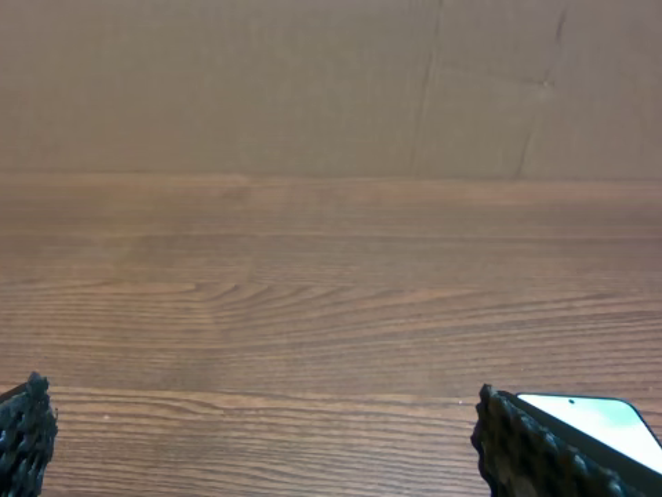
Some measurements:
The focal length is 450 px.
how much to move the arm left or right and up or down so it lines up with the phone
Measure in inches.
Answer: 8.2 right, 5.6 down
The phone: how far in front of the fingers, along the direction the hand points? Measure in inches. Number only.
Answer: 5.1
